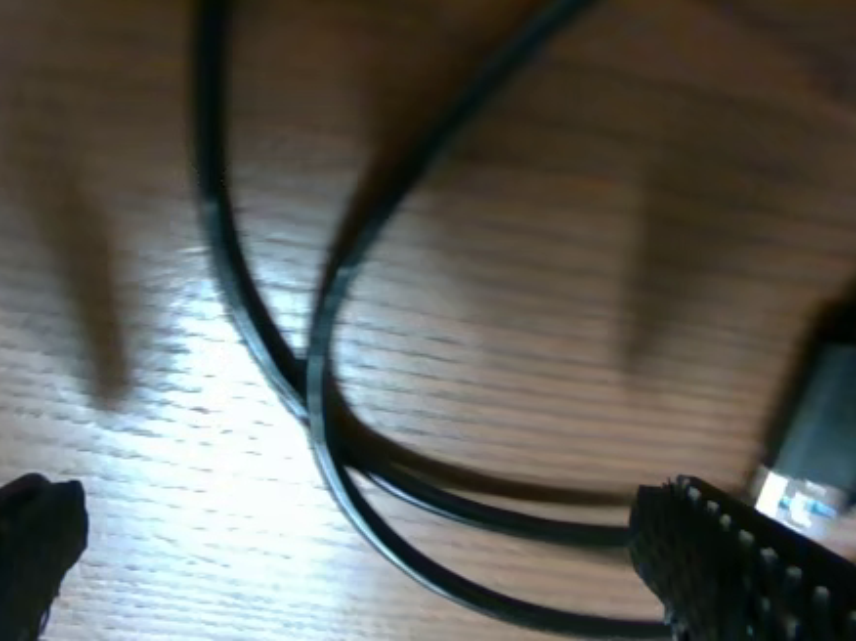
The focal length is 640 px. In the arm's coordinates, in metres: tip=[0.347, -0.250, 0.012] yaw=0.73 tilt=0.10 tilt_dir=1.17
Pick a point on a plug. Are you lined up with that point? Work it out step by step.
Plug: pixel (837, 417)
Where the gripper would land: (347, 434)
Gap right in the image ~ 0.086 m
Gap up in the image ~ 0.005 m
Image right, in the arm's axes = (cos(yaw), sin(yaw)) = (cos(0.73), sin(0.73)) = (0.745, 0.667)
Image up, in the arm's axes = (-sin(yaw), cos(yaw)) = (-0.667, 0.745)
Move = gap right * image right + gap up * image up = 0.086 * (0.745, 0.667) + 0.005 * (-0.667, 0.745) = (0.061, 0.061) m
Goal = tip + move = (0.347, -0.250) + (0.061, 0.061) = (0.408, -0.189) m
Length of the move = sqrt(0.061**2 + 0.061**2) = 0.086 m
Lined up (within 0.02 m)? 0.086 >= 0.02, so no
